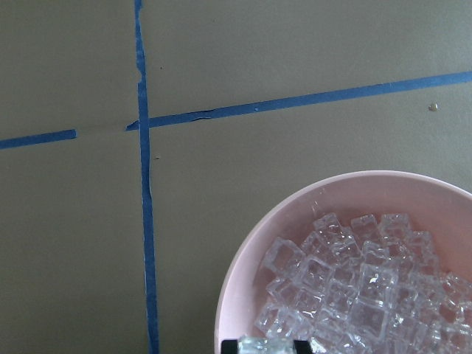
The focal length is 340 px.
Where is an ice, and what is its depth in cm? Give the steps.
Location: (284, 257)
Endpoints: (274, 272), (294, 243)
Span in pixels = √((294 - 274)² + (272 - 243)²) = 35 px
Actual span ≈ 2.8 cm
Depth = focal length × actual span / span in pixels = 340 × 2.8 / 35 = 27.2 cm
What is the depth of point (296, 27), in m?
0.347
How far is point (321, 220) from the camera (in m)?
0.271
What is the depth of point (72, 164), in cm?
34.6
